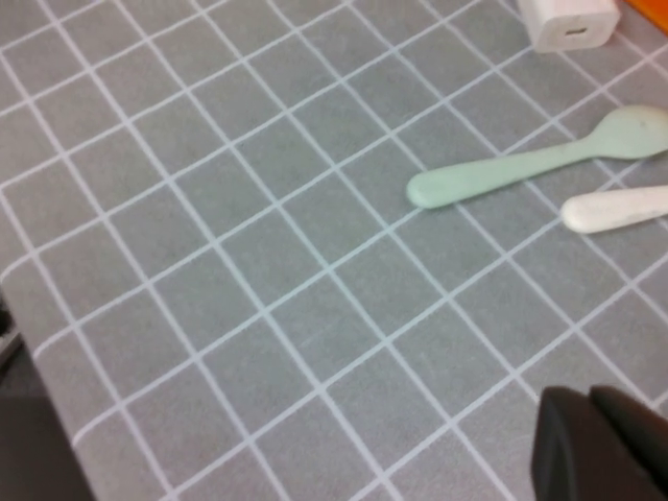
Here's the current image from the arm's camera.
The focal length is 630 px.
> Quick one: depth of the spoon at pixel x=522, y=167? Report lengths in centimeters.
approximately 34.6 centimetres
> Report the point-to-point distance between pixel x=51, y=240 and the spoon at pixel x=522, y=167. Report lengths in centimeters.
approximately 25.5 centimetres
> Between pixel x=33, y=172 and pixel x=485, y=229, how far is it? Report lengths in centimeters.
approximately 25.0 centimetres
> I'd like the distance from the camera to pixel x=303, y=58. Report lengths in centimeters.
approximately 38.9 centimetres
